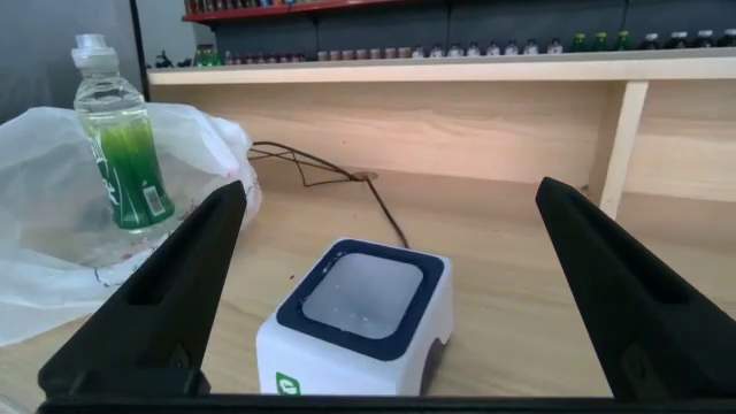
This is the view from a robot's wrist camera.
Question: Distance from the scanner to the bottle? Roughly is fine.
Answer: 0.38 meters

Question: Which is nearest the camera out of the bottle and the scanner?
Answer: the scanner

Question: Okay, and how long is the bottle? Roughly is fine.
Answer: 0.23 meters

